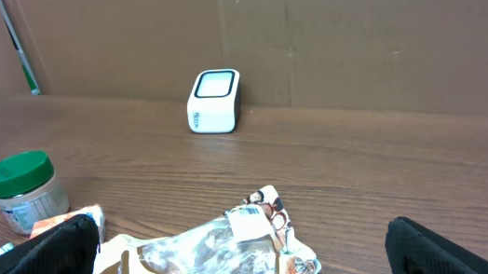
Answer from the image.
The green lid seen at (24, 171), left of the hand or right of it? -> left
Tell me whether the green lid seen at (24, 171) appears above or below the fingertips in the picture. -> above
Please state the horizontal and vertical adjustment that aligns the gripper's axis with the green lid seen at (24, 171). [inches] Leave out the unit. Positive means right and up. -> [-10.1, -5.0]
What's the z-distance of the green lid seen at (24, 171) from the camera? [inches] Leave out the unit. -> 13.6
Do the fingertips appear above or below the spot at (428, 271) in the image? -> above
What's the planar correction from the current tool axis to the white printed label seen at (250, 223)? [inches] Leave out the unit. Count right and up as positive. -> [+0.2, -6.0]
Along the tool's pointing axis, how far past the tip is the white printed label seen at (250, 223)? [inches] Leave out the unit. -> 6.5
